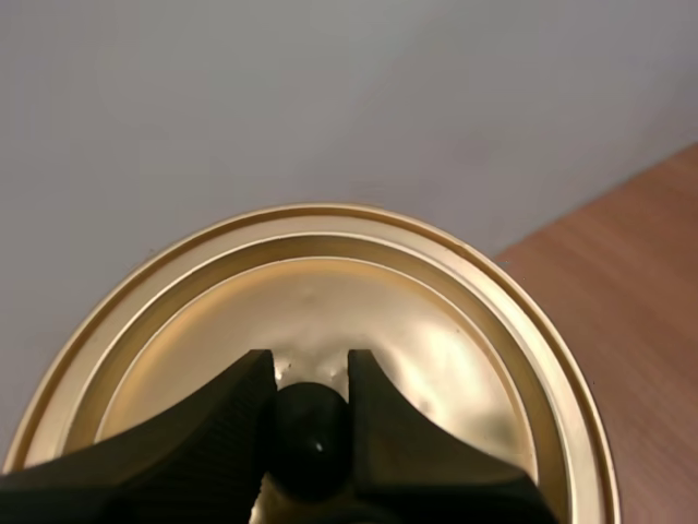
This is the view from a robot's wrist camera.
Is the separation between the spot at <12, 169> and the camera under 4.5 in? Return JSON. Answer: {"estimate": false}
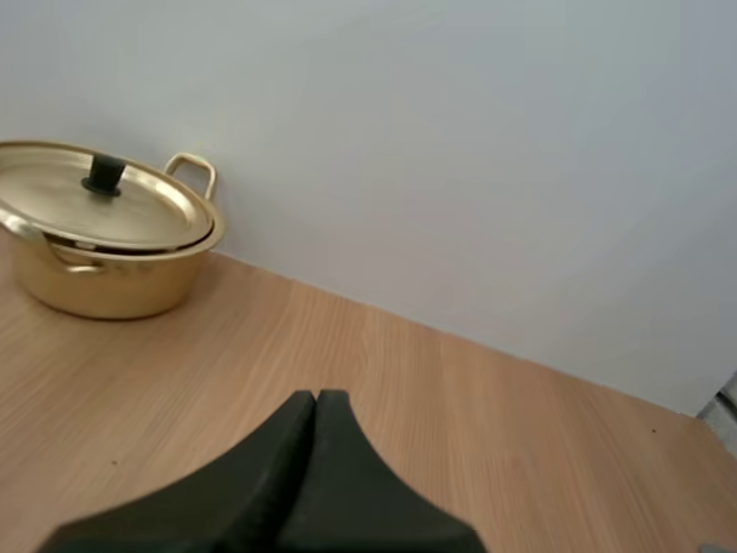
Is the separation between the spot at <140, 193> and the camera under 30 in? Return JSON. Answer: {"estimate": true}
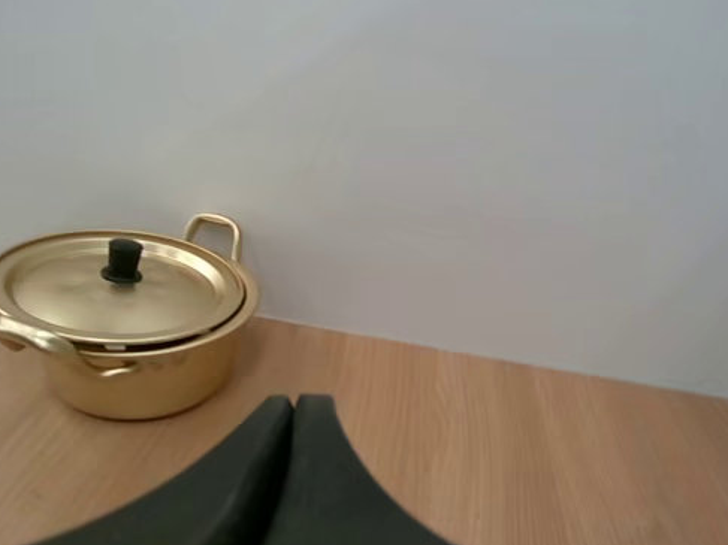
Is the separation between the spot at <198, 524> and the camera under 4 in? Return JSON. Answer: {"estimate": true}
